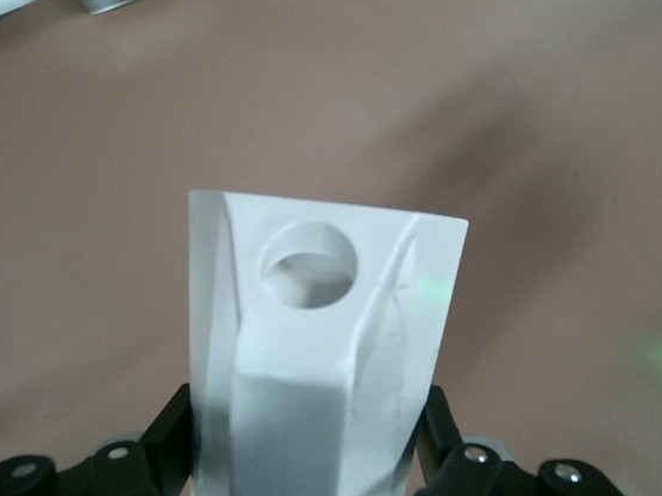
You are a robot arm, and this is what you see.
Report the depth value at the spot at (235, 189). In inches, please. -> Around 22 inches.
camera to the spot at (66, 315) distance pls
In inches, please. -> Around 19 inches.
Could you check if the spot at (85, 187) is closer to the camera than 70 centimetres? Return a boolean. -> True
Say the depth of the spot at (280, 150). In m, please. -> Around 0.58 metres.
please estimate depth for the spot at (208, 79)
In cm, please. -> Around 56 centimetres.
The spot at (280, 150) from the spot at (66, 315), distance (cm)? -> Around 30 centimetres.
